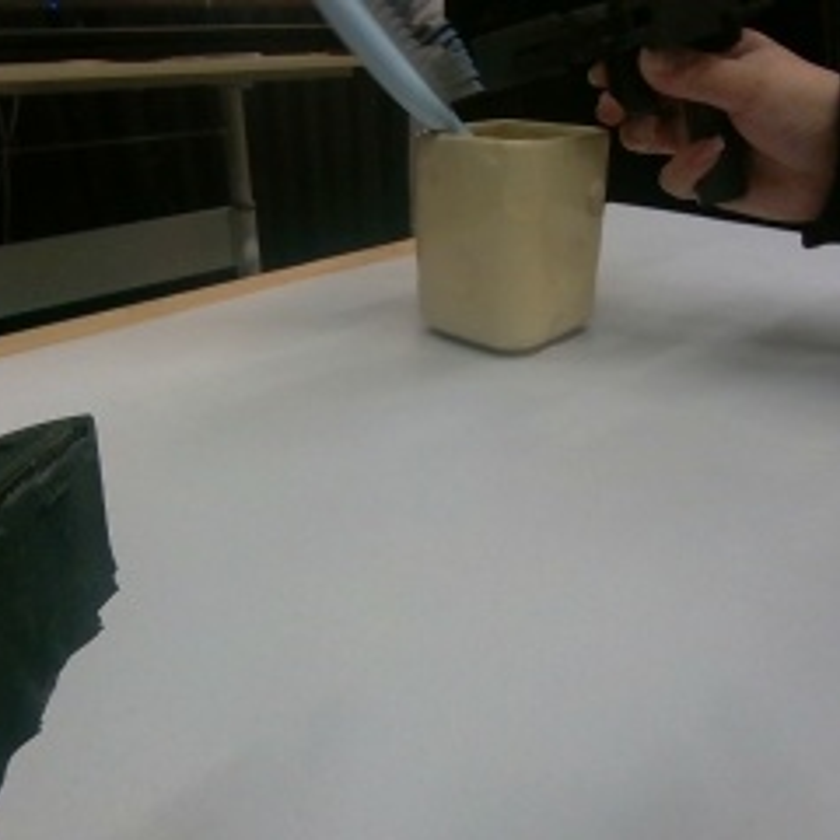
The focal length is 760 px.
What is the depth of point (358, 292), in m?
0.52
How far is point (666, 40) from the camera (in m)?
0.33
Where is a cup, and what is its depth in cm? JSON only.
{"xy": [509, 180], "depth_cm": 36.9}
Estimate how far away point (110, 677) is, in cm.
20.8
